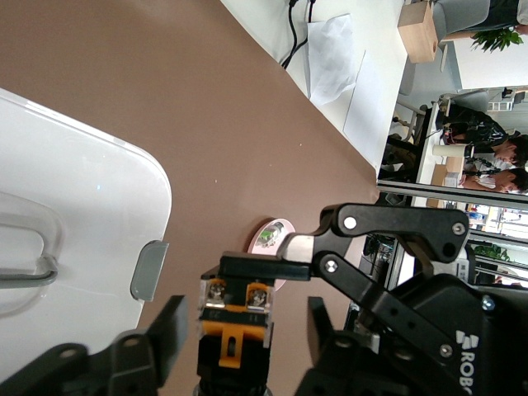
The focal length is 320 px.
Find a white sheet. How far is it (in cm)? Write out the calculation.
Pixel: (331, 57)
Opposite edges: (332, 18), (335, 99)
Size in pixels = sqrt((335 - 332)^2 + (99 - 18)^2) = 81 px
True size ≈ 20.8 cm
Distance = focal length * true size / size in pixels = 320 * 20.8 / 81 = 82.2 cm
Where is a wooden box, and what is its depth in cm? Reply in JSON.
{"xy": [419, 29], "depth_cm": 119.7}
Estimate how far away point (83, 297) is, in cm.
28.8
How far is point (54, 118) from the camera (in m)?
0.253
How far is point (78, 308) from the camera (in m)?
0.287
